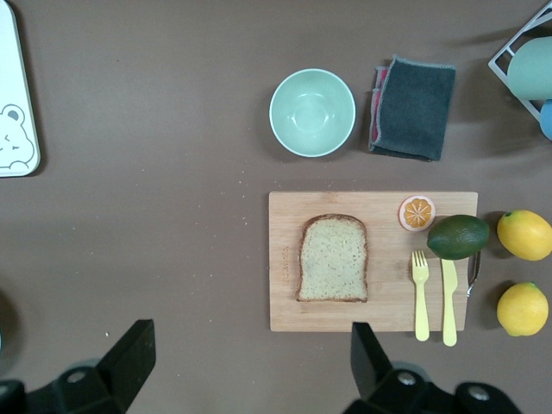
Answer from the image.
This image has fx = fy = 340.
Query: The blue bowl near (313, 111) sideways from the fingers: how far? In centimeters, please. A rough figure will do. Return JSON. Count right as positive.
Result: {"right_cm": 7}
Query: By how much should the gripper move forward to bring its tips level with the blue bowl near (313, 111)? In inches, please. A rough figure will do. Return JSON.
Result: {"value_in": 14}
